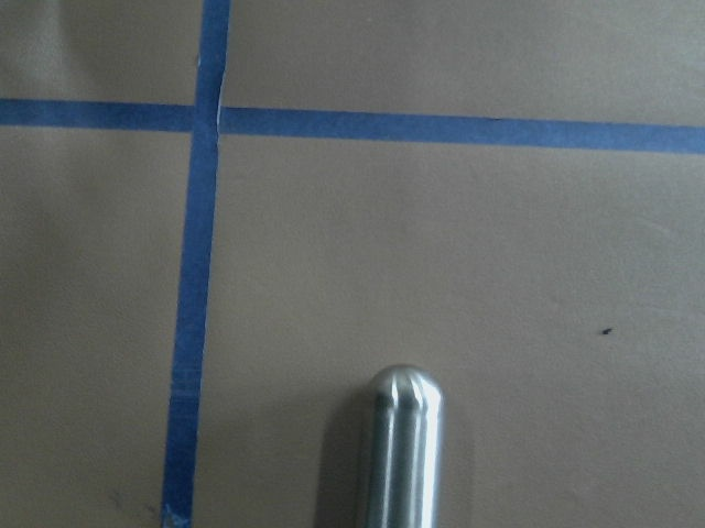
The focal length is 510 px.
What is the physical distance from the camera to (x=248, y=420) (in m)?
0.163

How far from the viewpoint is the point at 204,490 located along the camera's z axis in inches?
6.33

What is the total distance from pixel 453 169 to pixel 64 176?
0.132m

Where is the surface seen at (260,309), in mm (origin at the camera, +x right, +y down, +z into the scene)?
(-30, 14, 168)

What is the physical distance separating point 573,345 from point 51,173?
0.183 metres

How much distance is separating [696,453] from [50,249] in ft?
0.723

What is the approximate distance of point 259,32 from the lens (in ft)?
0.590

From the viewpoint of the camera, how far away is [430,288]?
0.169 metres

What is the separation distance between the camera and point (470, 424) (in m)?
0.163

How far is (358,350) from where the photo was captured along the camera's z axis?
166 millimetres

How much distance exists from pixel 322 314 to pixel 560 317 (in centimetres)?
7.8

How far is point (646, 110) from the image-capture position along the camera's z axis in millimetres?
176

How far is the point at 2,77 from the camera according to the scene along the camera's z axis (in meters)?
0.178

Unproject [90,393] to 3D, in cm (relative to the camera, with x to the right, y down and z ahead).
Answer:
(-8.4, 4.1, 16.4)

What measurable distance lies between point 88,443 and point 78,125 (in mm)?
106

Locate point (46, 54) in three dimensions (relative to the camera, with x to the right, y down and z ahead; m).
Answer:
(-0.108, -0.075, 0.179)

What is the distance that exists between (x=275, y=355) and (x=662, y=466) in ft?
0.420

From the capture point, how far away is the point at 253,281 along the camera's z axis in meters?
0.169
